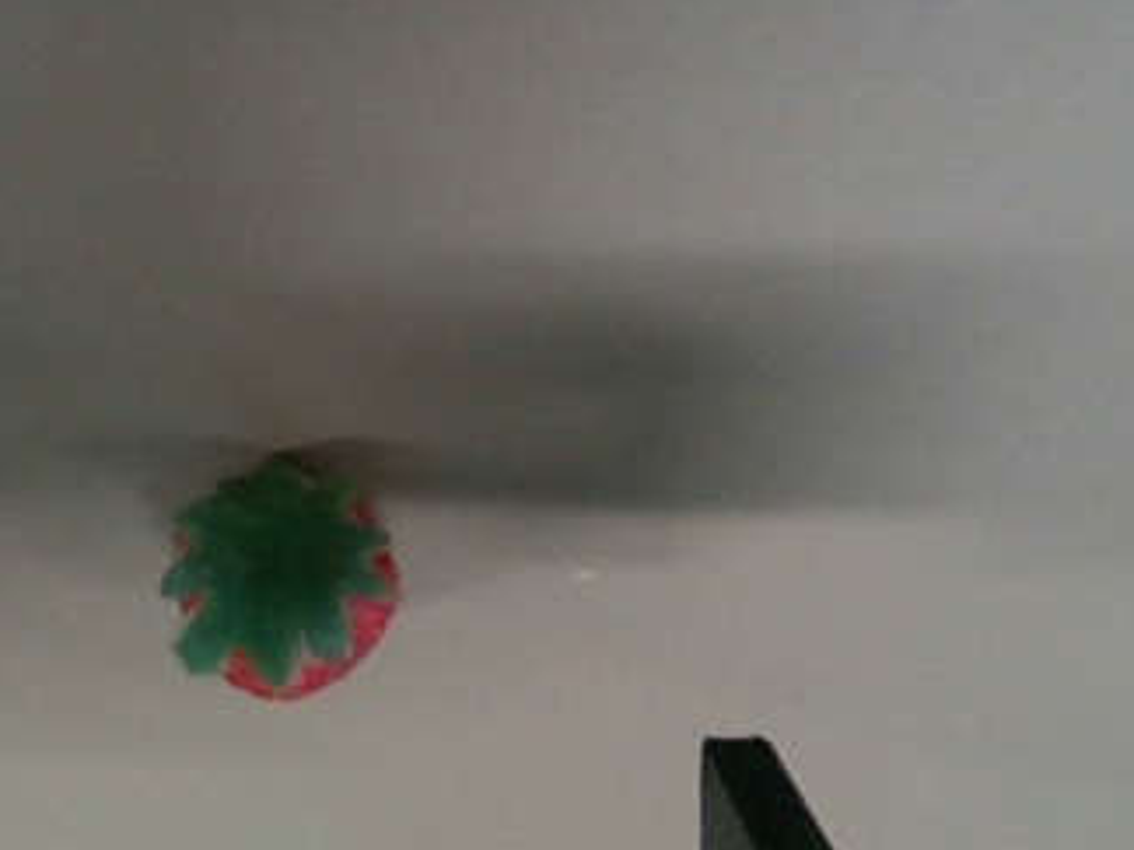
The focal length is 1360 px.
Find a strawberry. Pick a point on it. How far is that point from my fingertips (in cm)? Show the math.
Where the fingertips would meet: pixel (304, 764), depth ≈ 16.4 cm
Strawberry: pixel (281, 578), depth ≈ 18.4 cm
Forward = object depth − fingertip depth = 18.4 − 16.4 = 2.0 cm
Right of the fingertips ≈ -0.4 cm
Down from the fingertips ≈ -1.8 cm
Straight-line distance = √(forward² + right² + down²) = √(2.0² + (-0.4)² + (-1.8)²) = 2.7 cm
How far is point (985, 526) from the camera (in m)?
0.197
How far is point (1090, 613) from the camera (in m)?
0.205
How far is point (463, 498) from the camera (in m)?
0.200
